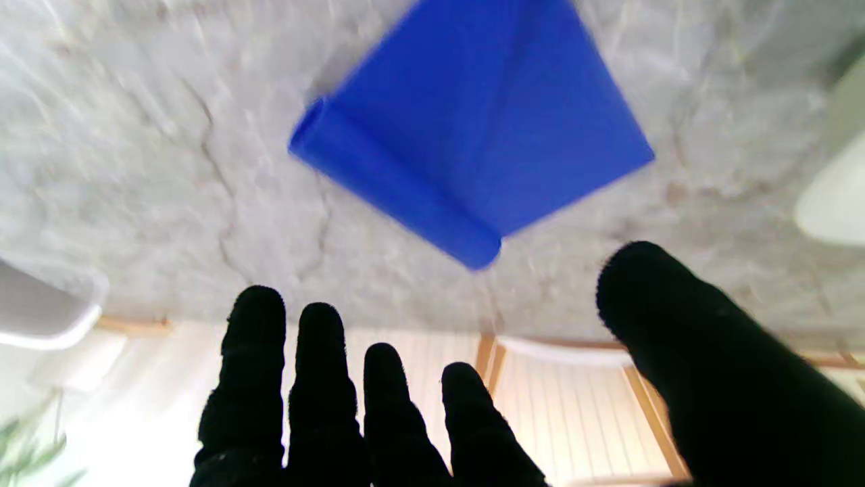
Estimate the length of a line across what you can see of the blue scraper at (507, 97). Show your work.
Real span ≈ 9.7 cm
Endpoints: (357, 195), (593, 43)
Span in pixels = √((593 − 357)² + (195 − 43)²) = 281 px
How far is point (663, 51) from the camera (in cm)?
11.7
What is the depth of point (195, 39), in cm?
12.7
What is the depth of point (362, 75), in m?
0.130
